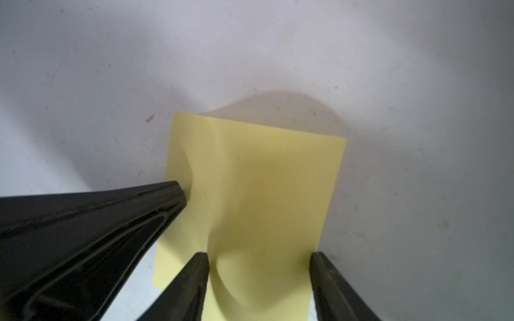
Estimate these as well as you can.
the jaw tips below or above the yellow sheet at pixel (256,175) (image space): below
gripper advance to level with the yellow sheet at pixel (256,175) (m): 0.012
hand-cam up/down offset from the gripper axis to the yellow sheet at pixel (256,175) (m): up by 0.042
